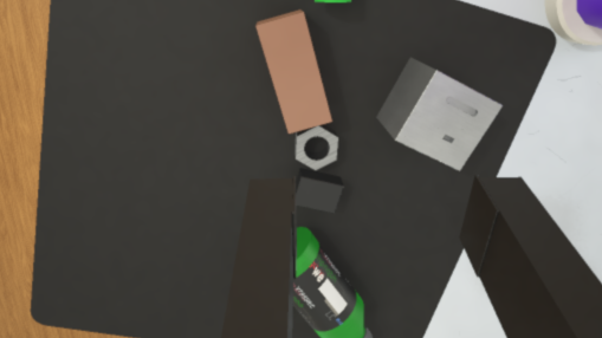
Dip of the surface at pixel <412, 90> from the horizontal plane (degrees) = 90
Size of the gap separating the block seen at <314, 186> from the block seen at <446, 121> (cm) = 7.0
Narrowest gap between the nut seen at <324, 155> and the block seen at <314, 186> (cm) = 0.9
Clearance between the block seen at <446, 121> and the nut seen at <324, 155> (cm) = 4.2
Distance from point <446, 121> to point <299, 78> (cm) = 12.5
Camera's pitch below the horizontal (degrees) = 66
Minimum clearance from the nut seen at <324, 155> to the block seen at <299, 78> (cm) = 0.7
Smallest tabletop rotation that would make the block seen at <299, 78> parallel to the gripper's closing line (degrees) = 75
